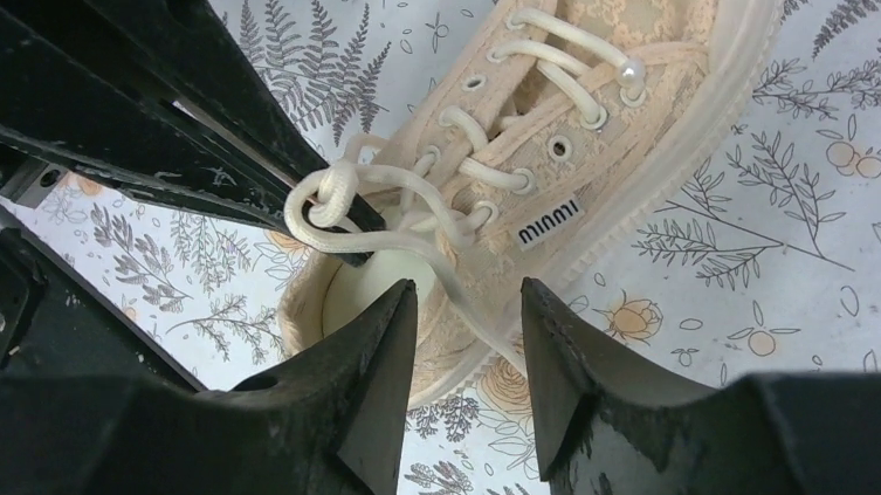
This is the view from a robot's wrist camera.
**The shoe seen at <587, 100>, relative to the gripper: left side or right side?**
Going by the photo, right.

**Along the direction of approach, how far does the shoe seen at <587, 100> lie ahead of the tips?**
Something like 0.054 meters.

